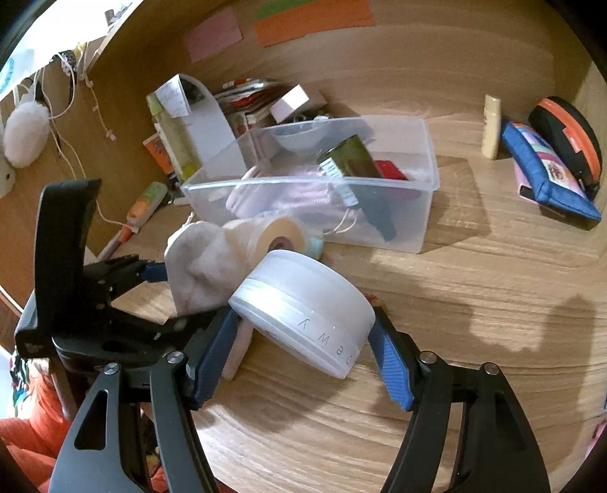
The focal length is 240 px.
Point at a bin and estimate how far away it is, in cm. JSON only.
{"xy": [425, 212], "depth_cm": 15.5}
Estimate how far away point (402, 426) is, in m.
0.105
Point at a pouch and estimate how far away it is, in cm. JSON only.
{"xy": [197, 266], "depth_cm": 14.1}
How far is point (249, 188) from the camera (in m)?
0.206
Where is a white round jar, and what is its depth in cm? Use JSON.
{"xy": [304, 303], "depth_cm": 8.4}
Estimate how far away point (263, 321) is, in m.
0.087
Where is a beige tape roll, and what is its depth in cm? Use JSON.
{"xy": [285, 235], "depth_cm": 17.2}
